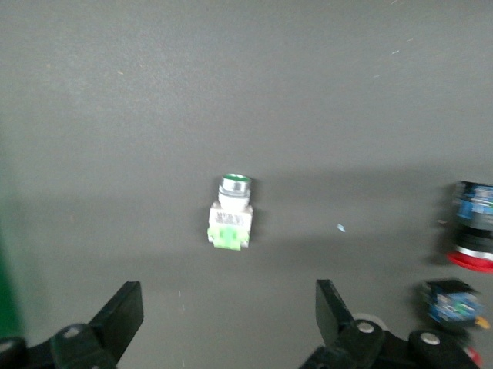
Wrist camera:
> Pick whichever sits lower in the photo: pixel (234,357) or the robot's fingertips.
Pixel (234,357) is lower in the photo.
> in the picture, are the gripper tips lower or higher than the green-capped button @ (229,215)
In the picture, the gripper tips appear lower than the green-capped button @ (229,215).
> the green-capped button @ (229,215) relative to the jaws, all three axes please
Move the gripper 6 mm to the left, 29 mm up and 102 mm forward.
